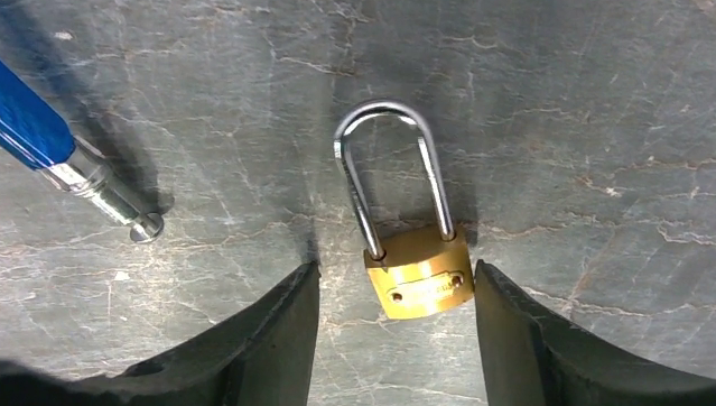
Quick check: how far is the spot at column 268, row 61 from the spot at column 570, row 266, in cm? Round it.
approx. 12 centimeters
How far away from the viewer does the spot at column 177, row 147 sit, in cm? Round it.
approx. 12 centimeters
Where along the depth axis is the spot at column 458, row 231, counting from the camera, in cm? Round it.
approx. 14 centimeters
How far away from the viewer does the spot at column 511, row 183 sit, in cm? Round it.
approx. 13 centimeters
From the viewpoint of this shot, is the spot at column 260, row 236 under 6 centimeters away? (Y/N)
N
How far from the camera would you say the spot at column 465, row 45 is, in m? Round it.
approx. 0.11 meters
